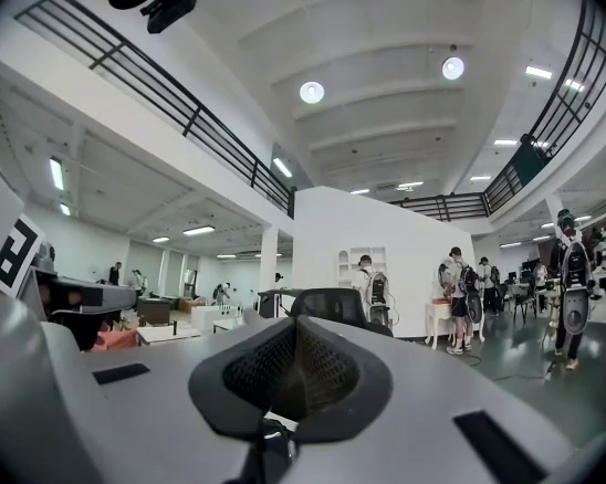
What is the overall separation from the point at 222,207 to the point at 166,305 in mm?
3230

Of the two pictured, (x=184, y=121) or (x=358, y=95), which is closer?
(x=184, y=121)

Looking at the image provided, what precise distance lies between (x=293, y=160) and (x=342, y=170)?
2.14m

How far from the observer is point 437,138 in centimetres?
410.8

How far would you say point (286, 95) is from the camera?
3765mm

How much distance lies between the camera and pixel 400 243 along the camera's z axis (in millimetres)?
3168

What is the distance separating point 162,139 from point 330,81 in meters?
4.39

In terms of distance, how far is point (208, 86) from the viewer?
2180 millimetres

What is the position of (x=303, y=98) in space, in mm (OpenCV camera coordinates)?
(41, -3310, 3136)

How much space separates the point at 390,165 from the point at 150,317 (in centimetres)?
881.6

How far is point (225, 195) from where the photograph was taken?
232.7 centimetres

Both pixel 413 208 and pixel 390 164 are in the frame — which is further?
pixel 390 164

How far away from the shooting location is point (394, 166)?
214.63 inches

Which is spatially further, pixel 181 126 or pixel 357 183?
pixel 357 183

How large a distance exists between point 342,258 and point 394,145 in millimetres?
4457

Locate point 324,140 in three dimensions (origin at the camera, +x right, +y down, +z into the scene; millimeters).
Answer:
(770, -3486, 5212)

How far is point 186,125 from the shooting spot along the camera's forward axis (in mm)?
1834

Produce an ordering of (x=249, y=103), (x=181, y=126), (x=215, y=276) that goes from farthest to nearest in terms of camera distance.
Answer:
1. (x=215, y=276)
2. (x=249, y=103)
3. (x=181, y=126)

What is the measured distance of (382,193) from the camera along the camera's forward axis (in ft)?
21.15

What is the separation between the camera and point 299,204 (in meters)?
4.46

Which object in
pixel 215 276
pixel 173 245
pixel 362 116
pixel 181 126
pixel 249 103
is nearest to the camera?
pixel 181 126

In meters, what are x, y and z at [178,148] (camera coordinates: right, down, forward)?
(-1.519, -1.134, 1.578)

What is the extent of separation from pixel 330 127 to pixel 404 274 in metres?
4.81
